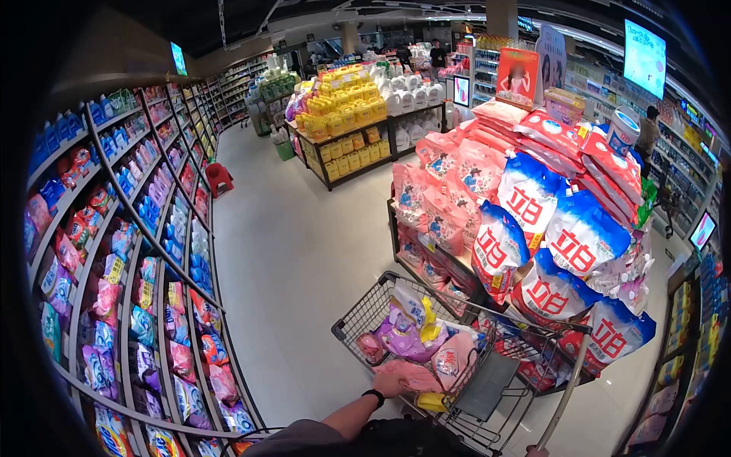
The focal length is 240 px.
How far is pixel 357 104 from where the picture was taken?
2.514 meters

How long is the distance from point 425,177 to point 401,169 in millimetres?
155

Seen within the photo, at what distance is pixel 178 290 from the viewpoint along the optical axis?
1162 mm

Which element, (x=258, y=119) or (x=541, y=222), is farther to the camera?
(x=258, y=119)

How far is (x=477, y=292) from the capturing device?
3.701 feet

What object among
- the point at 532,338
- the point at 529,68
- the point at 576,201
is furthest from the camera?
the point at 532,338

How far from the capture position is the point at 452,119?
3.436 m

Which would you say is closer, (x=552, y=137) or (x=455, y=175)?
(x=552, y=137)

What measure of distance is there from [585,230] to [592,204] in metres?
0.108

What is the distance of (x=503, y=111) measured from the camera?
0.894 m

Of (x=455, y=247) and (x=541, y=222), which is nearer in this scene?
(x=541, y=222)

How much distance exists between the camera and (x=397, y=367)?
808mm

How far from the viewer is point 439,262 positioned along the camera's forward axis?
57.96 inches

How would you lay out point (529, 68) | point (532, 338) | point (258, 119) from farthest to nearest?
point (258, 119)
point (532, 338)
point (529, 68)

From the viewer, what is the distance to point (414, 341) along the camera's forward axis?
876 millimetres

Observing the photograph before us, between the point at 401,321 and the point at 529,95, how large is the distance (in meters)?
1.177

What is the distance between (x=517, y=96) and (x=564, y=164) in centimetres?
39.4

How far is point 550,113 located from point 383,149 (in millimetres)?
2443

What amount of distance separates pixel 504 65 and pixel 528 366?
164.9 centimetres

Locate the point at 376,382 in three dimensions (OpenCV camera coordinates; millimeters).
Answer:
(-17, 474, 589)

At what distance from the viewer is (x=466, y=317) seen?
139.4 cm

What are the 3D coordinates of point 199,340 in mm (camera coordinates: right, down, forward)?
(-1320, 830, 1137)

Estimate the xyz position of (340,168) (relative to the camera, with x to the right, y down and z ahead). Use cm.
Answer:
(-49.4, -66.1, 267.3)
